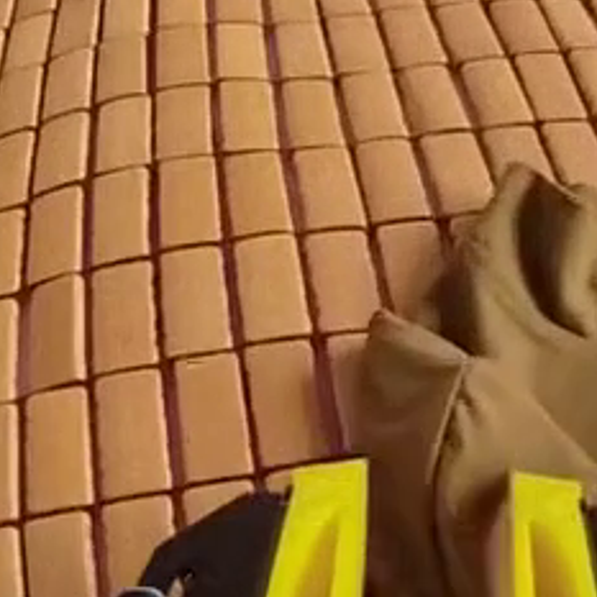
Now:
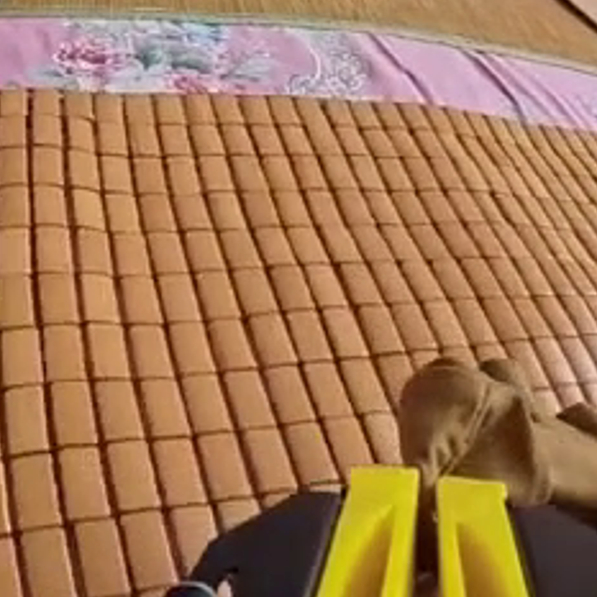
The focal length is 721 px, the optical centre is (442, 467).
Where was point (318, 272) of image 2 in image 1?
[561, 7]
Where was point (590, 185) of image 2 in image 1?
out of view
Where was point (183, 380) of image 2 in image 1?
[359, 148]
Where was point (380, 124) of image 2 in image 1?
out of view
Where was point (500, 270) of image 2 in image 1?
out of view
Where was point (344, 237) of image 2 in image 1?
out of view
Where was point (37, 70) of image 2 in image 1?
out of view
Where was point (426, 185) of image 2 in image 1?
out of view
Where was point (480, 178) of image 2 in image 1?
out of view
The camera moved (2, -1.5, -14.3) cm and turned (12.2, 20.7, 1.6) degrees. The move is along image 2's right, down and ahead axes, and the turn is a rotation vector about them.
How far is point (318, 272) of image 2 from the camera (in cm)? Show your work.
Match in image 1: (561, 7)
Lens distortion: too large to triangulate
Depth ~ 47.7 cm
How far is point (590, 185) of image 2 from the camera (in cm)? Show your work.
Match in image 1: out of view, so can't triangulate
Depth ~ 68.7 cm
